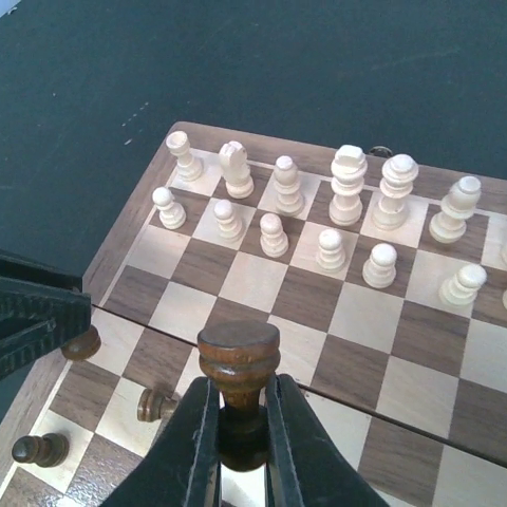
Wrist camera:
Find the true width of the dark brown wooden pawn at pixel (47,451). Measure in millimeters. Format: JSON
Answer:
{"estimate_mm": 14}
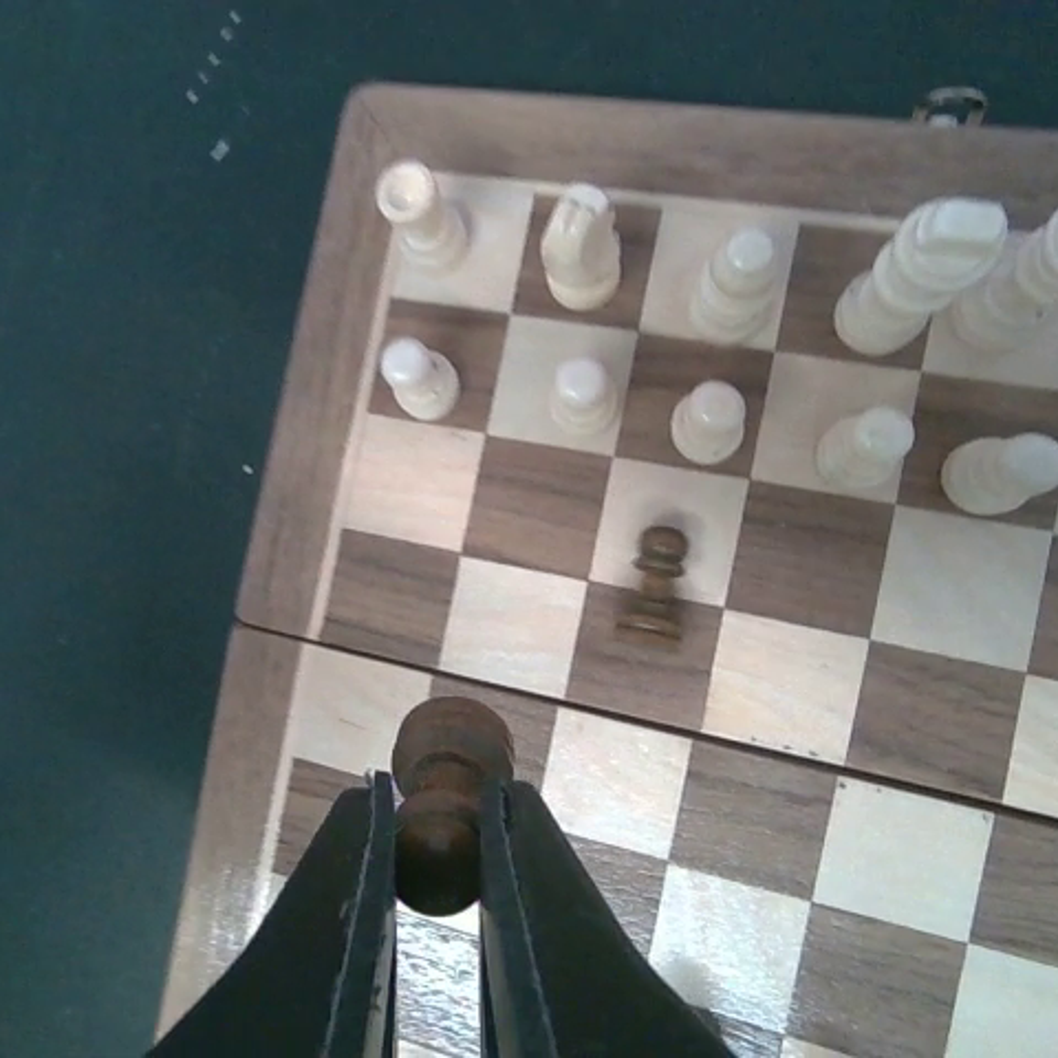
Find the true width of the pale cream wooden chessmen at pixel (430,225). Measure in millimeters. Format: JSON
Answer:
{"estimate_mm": 13}
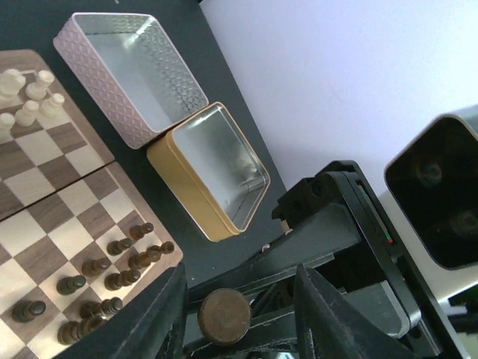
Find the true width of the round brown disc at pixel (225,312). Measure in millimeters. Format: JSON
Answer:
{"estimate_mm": 16}
